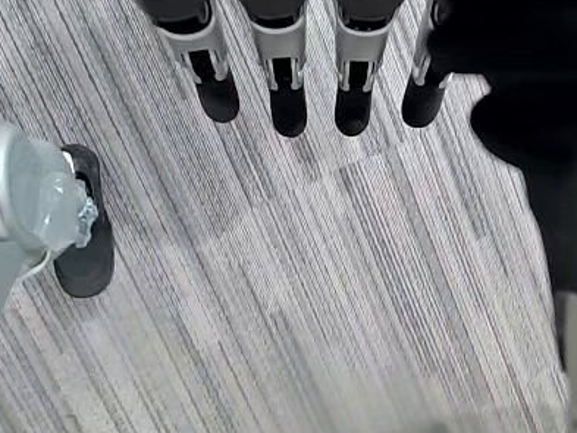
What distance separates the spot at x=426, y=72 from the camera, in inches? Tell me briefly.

In camera coordinates, the spot at x=426, y=72 has a depth of 6.2 in.

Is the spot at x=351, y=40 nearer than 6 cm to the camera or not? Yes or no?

No.

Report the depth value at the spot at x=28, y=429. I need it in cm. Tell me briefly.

From the lens, the spot at x=28, y=429 is about 57.3 cm away.

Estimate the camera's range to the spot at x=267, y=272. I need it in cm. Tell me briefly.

Along the camera's viewing axis, the spot at x=267, y=272 is 60.2 cm out.

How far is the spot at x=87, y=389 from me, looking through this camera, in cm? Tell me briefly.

The range from the camera to the spot at x=87, y=389 is 58.0 cm.

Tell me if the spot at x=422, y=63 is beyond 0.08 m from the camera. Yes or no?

Yes.

